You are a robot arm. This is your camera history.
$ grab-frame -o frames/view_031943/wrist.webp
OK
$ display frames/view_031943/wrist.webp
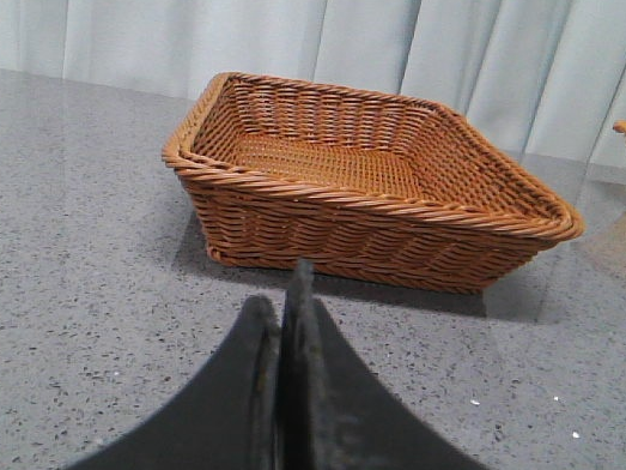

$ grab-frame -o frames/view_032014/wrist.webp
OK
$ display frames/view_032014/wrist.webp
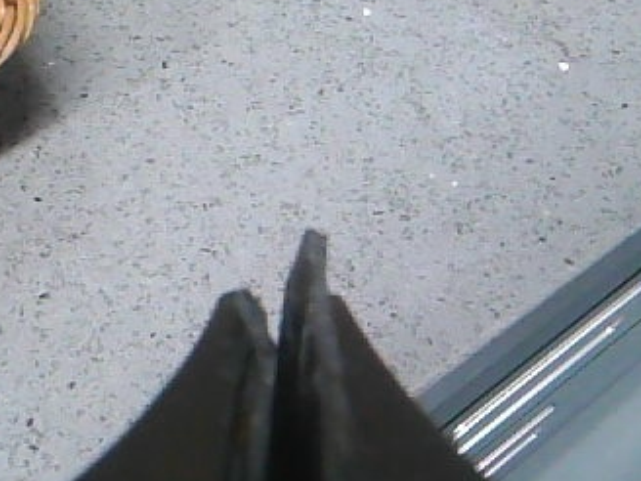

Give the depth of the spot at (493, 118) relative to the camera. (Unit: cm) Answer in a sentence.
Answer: In camera coordinates, the spot at (493, 118) has a depth of 36 cm.
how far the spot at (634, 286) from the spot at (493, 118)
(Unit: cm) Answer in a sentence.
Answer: The spot at (634, 286) and the spot at (493, 118) sit about 8 cm from each other.
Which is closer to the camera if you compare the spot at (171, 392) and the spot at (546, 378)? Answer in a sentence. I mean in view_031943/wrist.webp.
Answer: When the spot at (171, 392) and the spot at (546, 378) are compared by distance to the camera, the closer is the spot at (171, 392).
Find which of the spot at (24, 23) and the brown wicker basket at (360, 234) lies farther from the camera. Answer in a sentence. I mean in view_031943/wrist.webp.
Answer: Between the spot at (24, 23) and the brown wicker basket at (360, 234), the greater distance from the camera belongs to the spot at (24, 23).
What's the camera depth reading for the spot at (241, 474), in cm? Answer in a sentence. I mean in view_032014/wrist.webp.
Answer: The z-distance from the camera to the spot at (241, 474) is 8 cm.
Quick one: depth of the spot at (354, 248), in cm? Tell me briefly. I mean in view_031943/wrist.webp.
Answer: The camera depth at the spot at (354, 248) is 34 cm.
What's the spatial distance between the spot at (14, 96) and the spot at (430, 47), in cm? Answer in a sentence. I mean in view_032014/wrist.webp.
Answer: The direct distance between the spot at (14, 96) and the spot at (430, 47) works out to 16 cm.
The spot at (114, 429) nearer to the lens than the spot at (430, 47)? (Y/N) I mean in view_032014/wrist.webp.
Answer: Y.
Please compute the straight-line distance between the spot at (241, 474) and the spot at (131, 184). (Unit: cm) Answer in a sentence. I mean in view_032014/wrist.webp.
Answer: The straight-line distance between the spot at (241, 474) and the spot at (131, 184) is 27 cm.
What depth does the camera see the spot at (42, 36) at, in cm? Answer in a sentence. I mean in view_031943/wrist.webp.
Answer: The spot at (42, 36) appears at a camera distance of 71 cm.
